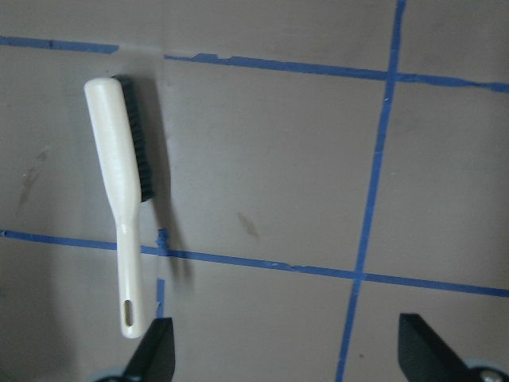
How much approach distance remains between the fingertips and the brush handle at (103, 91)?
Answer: ~8.4 in
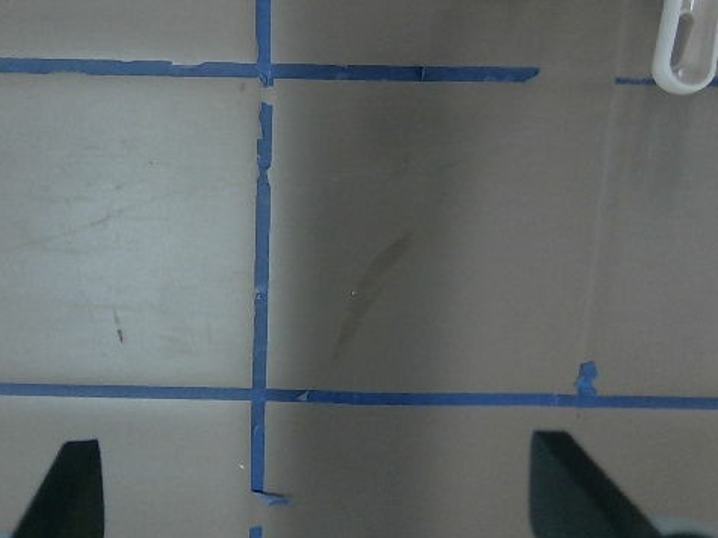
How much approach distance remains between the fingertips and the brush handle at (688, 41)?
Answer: ~9.8 in
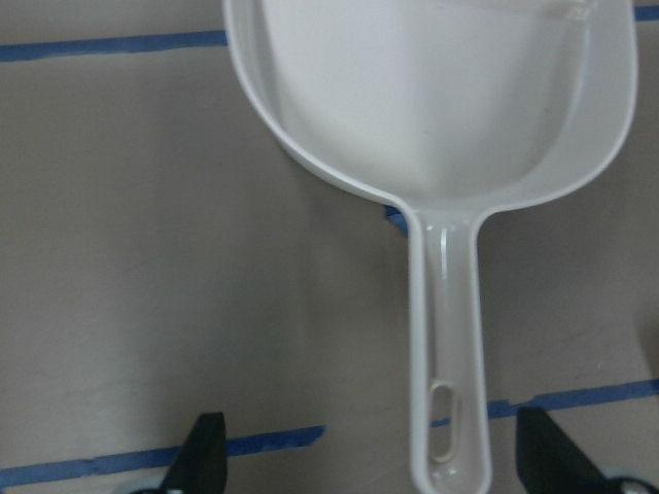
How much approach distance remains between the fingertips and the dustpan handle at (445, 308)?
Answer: ~2.2 in
